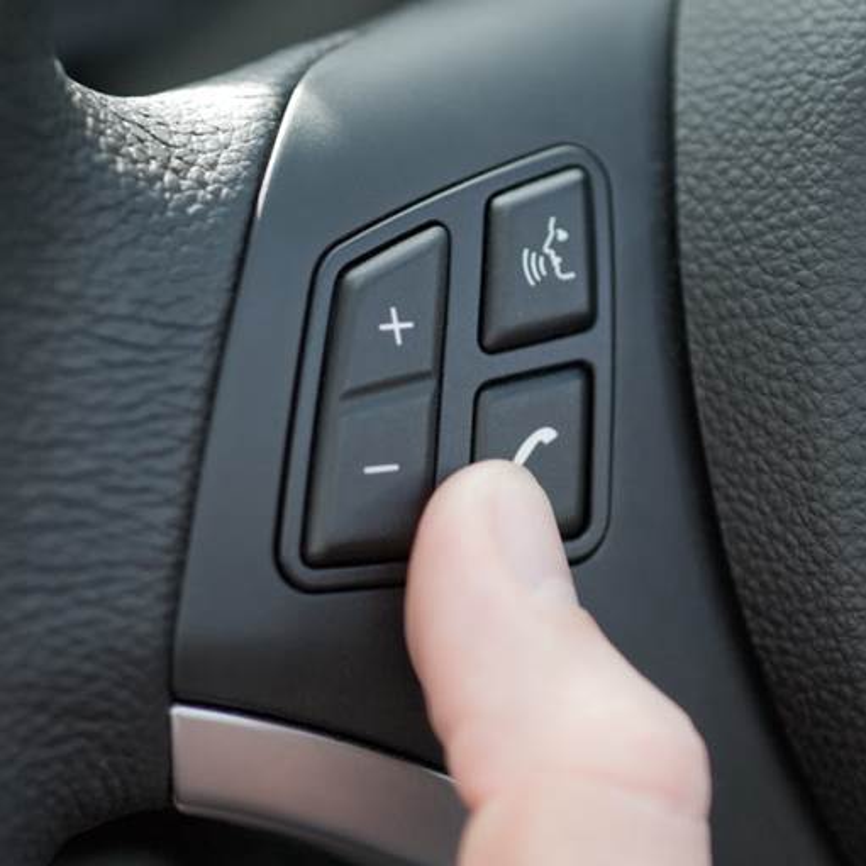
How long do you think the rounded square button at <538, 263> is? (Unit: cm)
~2.0 centimetres
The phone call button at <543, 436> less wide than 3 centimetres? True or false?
True
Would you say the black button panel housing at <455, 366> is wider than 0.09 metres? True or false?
False
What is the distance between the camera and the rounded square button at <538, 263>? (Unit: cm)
~31.2 centimetres
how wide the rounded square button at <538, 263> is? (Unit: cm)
~1.2 centimetres
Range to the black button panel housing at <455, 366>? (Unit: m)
~0.307 metres
